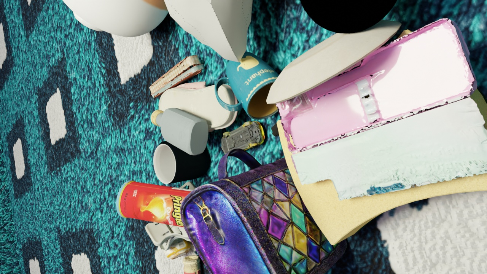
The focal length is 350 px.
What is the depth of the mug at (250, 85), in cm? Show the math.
Edges: (250, 52), (251, 118)
True size ≈ 11.3 cm
Apparent size = √((251 - 250)² + (118 - 52)²) = 66 px
Depth = focal length × true size / apparent size = 350 × 11.3 / 66 = 59.9 cm
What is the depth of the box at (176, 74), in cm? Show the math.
Edges: (149, 89), (200, 60)
True size ≈ 13.3 cm
Apparent size = √((200 - 149)² + (89 - 60)²) = 59 px
Depth = focal length × true size / apparent size = 350 × 13.3 / 59 = 78.9 cm
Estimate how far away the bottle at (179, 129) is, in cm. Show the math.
Edges: (150, 115), (207, 141)
True size ≈ 12.6 cm
Apparent size = √((207 - 150)² + (141 - 115)²) = 63 px
Depth = focal length × true size / apparent size = 350 × 12.6 / 63 = 70.0 cm
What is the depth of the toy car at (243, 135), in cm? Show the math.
Edges: (221, 145), (263, 129)
True size ≈ 8.7 cm
Apparent size = √((263 - 221)² + (145 - 129)²) = 45 px
Depth = focal length × true size / apparent size = 350 × 8.7 / 45 = 67.7 cm
